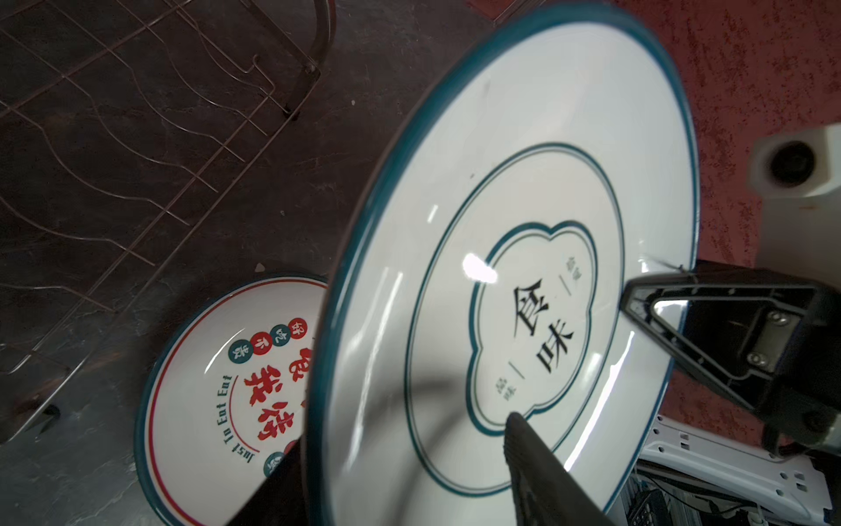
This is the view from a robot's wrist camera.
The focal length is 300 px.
**Question:** What 3D move, in the hand's own frame, puts the fingertips on the dish rack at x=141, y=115? (in centimeters) Digits only. Positive means right and up and forward.
**Answer:** -23.1, 7.9, 21.8

**Question:** The plate at x=220, y=417: still ahead of the fingertips after they advance 5.5 centimeters in the direction they face?
**Answer:** yes

**Question:** How far do I need to slide sideways to line up with the plate at x=220, y=417? (in centimeters) Digits only. Use signs: + is right.
**Answer:** -15.2

